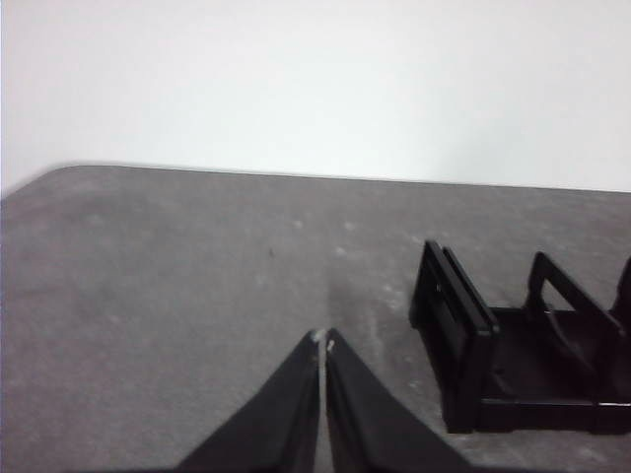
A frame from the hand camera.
Which lies at the greater depth: point (507, 120) or point (605, 441)?
The more distant is point (507, 120).
distance from camera to point (310, 386) in mm? A rough figure will do.
It's roughly 93 mm from the lens.
Judging from the image, how far is point (382, 288) from point (505, 270) in mm? A rough figure will do.
I get 152 mm.
